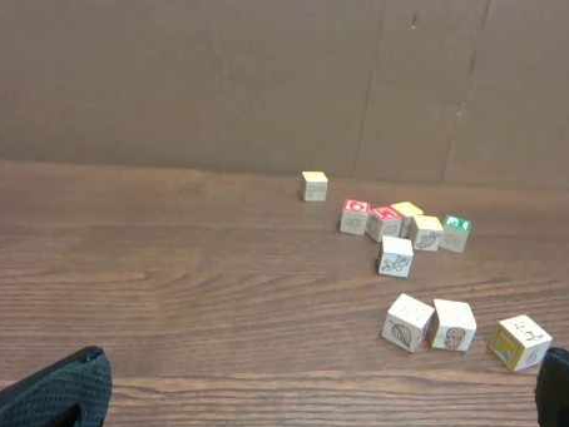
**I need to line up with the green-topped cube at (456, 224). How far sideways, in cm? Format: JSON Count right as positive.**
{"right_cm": 16.2}

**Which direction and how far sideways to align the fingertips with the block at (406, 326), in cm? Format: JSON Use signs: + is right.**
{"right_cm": 7.2}

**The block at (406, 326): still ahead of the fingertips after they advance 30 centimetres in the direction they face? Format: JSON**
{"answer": false}

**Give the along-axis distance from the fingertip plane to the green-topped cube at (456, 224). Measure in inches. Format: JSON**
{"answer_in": 14.0}

